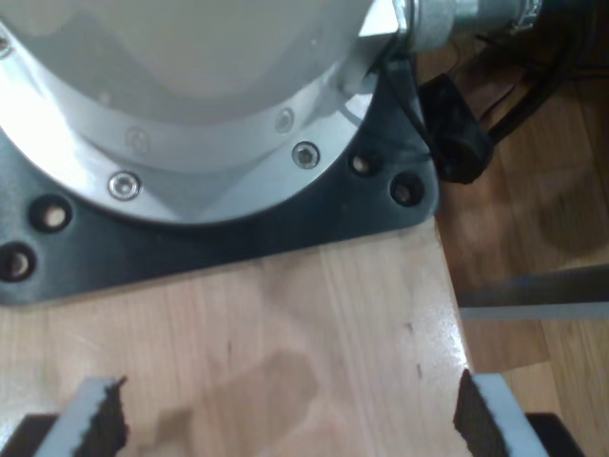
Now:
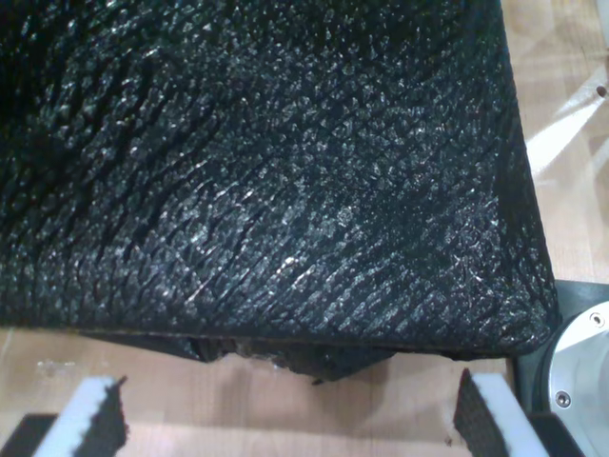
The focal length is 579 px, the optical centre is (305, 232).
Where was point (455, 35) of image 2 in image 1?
out of view
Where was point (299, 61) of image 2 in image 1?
out of view
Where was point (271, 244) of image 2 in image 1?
out of view
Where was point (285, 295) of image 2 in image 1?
out of view
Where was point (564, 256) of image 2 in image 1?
out of view
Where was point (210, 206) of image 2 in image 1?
out of view
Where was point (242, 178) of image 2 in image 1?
out of view
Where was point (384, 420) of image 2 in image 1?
out of view
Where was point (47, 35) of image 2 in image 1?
out of view
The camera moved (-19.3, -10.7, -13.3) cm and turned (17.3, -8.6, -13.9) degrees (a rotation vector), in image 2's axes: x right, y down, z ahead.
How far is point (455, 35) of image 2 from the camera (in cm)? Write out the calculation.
Same point in image 1: out of view, so can't triangulate
Depth by eye ≈ 31.8 cm
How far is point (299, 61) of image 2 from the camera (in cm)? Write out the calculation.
Same point in image 1: out of view, so can't triangulate
Depth by eye ≈ 29.6 cm
